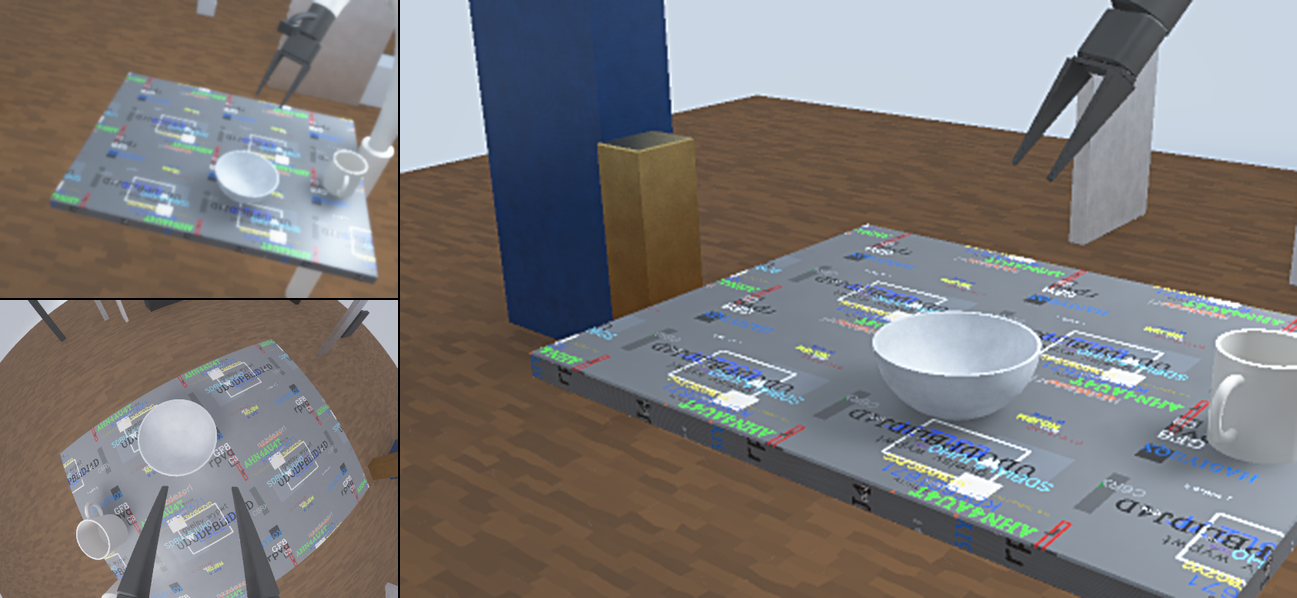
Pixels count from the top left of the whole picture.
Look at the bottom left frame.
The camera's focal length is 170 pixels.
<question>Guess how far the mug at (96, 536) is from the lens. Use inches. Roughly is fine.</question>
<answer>13</answer>
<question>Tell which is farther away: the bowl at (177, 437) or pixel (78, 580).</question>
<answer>pixel (78, 580)</answer>
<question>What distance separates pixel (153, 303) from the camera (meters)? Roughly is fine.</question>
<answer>1.53</answer>
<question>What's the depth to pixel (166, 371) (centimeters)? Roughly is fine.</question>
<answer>140</answer>
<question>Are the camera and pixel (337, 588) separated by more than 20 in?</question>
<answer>yes</answer>
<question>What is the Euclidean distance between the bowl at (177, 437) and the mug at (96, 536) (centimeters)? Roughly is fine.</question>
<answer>31</answer>
